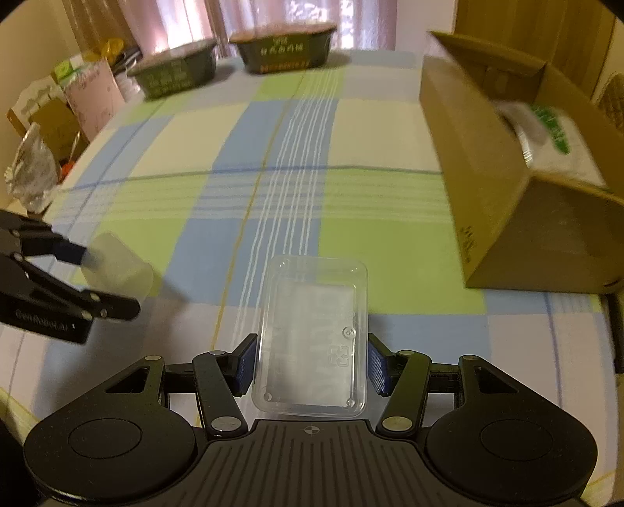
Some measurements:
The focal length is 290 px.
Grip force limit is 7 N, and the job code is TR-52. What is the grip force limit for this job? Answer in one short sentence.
The grip force limit is 7 N.

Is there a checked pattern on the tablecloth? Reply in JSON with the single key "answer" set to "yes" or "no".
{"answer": "yes"}

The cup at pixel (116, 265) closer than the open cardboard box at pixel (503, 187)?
nope

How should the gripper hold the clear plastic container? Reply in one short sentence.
Grip it gently by its sides so the thin plastic doesn't bend or crack.

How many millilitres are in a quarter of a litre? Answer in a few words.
250 millilitres

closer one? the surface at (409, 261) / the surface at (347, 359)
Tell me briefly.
Going with the surface at (347, 359).

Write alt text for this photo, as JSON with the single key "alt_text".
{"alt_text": "A black robot gripper at a clear plastic container on a checked tablecloth, with a second gripper on the left and a cardboard box on the right."}

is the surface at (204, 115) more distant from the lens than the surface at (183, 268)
yep

